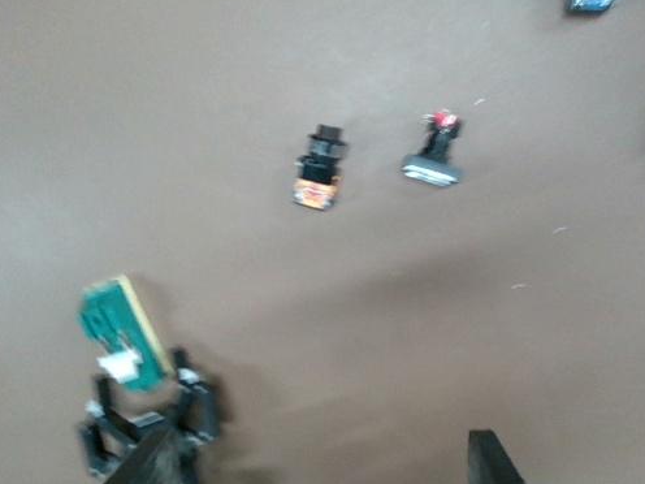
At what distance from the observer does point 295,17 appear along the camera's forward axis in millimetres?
469

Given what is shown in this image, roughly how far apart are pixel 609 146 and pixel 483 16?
0.165 m

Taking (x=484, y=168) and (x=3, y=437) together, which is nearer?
(x=484, y=168)

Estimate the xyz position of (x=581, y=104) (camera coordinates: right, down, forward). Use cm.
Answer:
(23.6, -12.5, 44.7)

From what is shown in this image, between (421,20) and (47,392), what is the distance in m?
0.577

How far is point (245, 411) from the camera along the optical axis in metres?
0.566

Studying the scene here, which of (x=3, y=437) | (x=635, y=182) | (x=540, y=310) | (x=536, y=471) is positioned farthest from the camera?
(x=3, y=437)

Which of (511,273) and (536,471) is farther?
(536,471)

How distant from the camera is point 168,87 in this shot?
19.70 inches

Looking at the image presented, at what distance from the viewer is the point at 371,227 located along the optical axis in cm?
49.9

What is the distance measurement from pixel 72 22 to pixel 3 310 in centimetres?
32.3

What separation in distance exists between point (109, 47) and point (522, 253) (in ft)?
1.467

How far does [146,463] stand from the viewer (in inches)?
5.11

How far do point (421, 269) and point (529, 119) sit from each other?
174mm

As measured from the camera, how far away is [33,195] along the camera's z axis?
1.789ft

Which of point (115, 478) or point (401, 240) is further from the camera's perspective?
point (401, 240)

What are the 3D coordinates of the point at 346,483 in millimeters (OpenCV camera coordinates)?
(28, 278, 567)

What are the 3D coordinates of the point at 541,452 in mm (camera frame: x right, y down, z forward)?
(238, 228, 524)

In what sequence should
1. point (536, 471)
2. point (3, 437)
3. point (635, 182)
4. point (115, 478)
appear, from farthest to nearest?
point (3, 437), point (536, 471), point (635, 182), point (115, 478)

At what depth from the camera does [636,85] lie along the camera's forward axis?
1.434 feet

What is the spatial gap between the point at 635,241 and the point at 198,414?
47.8cm

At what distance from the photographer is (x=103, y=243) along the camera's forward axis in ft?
1.789

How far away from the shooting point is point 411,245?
49.7cm
